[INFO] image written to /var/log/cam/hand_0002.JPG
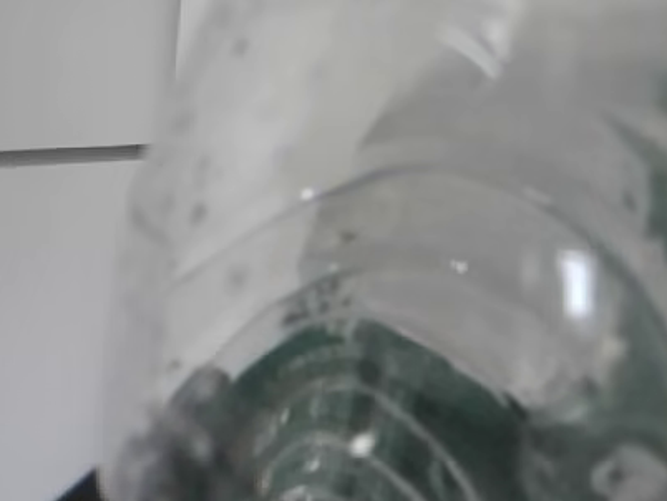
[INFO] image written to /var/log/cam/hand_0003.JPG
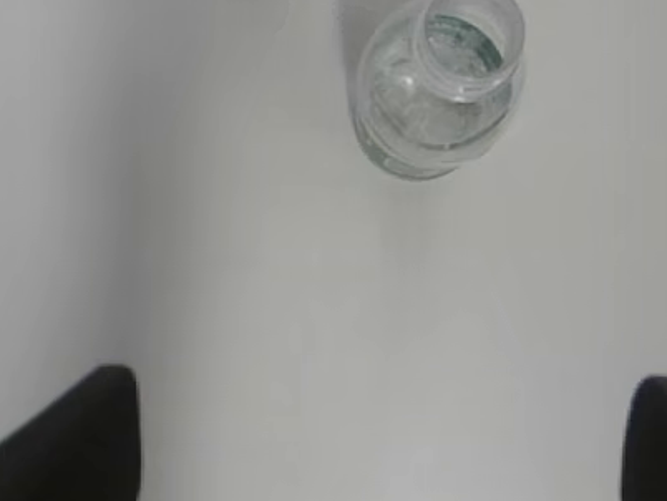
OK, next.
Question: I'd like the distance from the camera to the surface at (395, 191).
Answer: 15in

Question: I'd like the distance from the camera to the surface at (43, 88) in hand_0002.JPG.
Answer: 15in

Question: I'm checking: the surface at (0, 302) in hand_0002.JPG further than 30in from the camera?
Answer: no

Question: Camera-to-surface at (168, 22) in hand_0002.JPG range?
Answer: 16in

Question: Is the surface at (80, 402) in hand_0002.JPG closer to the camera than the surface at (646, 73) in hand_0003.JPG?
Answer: no

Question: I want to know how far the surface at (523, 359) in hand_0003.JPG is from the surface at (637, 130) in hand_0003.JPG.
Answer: 5in

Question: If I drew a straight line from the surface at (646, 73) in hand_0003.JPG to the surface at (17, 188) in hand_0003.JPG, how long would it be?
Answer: 12in

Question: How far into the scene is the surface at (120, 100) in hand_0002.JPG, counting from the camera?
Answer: 16in

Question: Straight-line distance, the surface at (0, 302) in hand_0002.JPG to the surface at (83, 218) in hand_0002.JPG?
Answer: 2in

